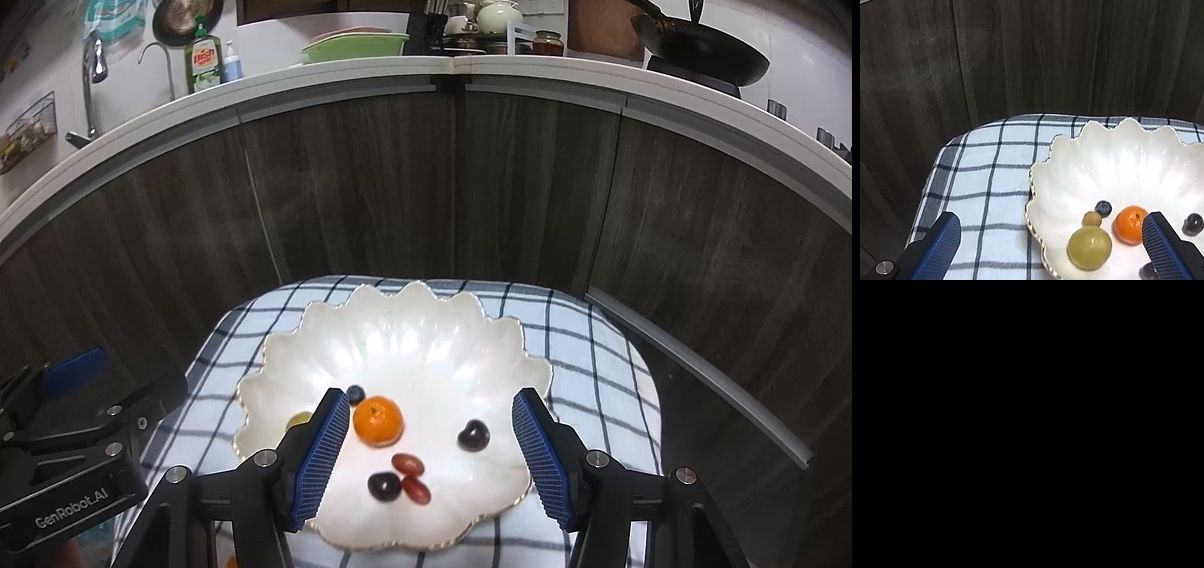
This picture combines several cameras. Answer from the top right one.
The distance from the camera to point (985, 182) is 37.0 cm.
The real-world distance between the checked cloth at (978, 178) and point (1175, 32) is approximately 55.4 cm.
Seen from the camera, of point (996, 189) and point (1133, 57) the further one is point (1133, 57).
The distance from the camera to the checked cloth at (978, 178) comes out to 37.5 cm.
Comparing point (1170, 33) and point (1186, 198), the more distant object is point (1170, 33).
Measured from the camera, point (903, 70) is 42.8 cm away.
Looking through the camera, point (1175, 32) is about 52.6 cm away.
